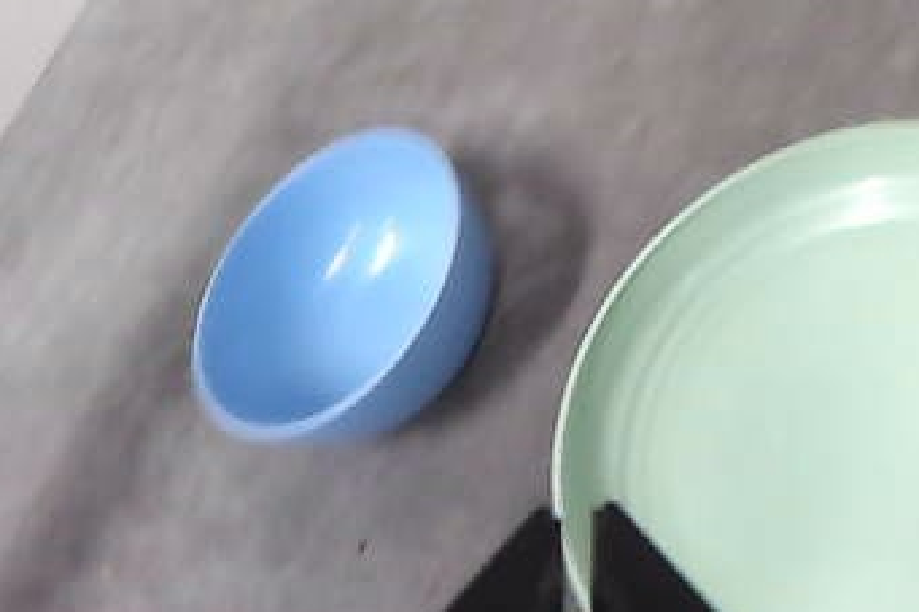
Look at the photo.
- Which way is the bowl located at (343, 311), left or right of the gripper jaws?
= left
- What lateral offset do the fingertips have to make up to be aligned with the plate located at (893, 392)? Answer in cm.
= 9.9 right
- How much farther forward along the approach axis is the bowl located at (343, 311) than the fingertips? Answer in cm. Just the number.
= 37.9
- How far ahead, along the approach direction, is the plate from the gripper fingers? Answer in cm. Just the number.
= 23.1
